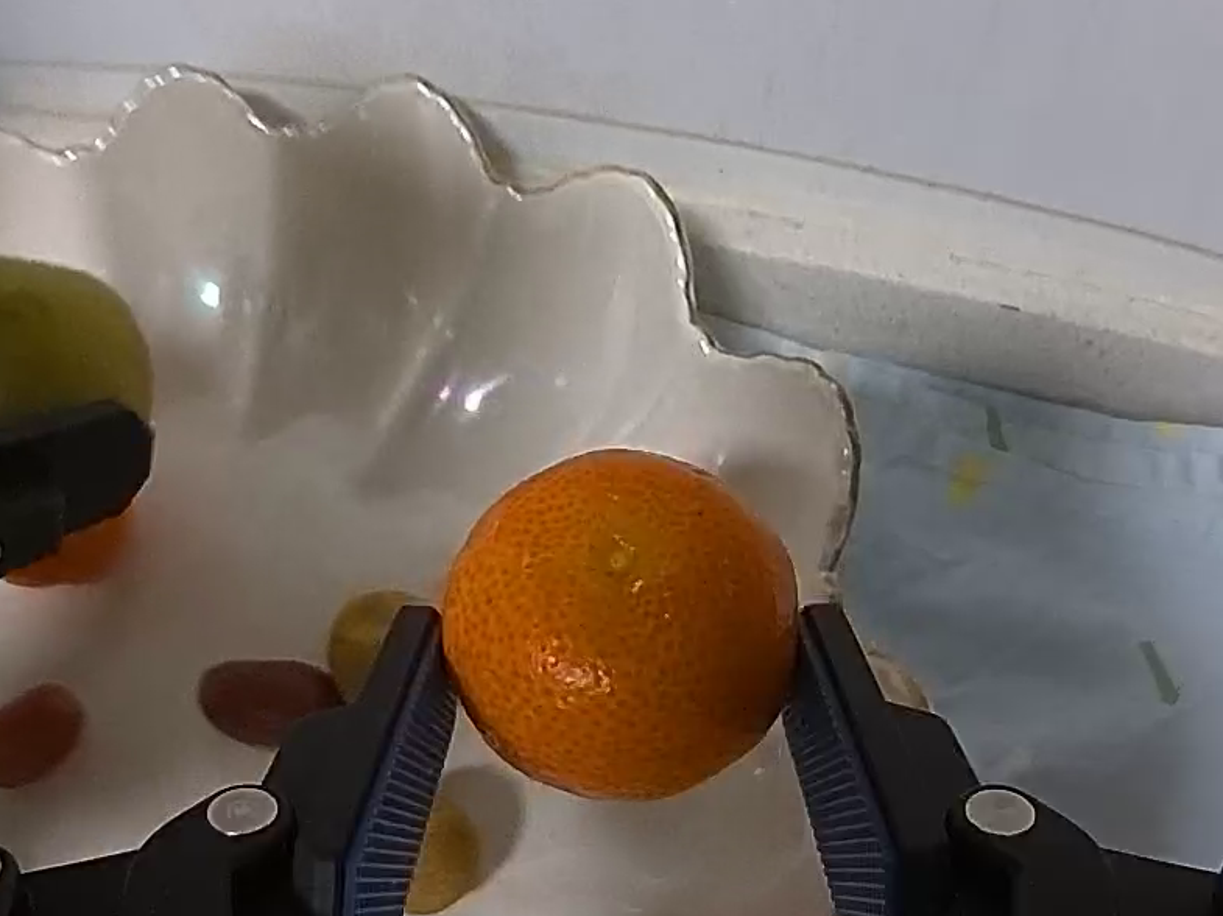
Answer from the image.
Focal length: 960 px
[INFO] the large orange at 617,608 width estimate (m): 0.042
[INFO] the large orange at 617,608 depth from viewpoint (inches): 4.1
